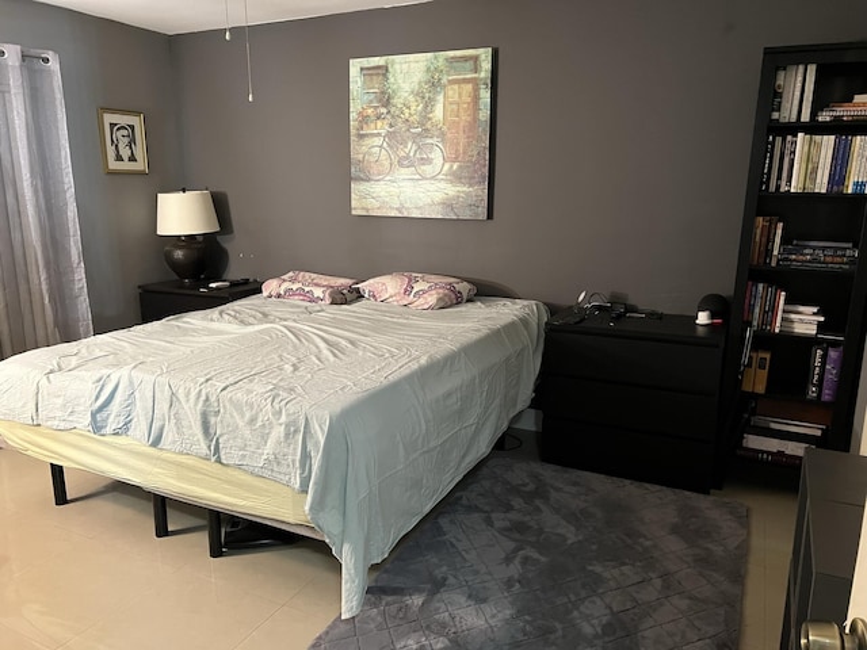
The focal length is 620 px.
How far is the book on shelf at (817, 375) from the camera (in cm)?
269.9
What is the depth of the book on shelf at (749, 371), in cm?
285.4
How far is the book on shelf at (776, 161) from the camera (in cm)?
259.8
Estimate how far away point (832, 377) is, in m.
2.652
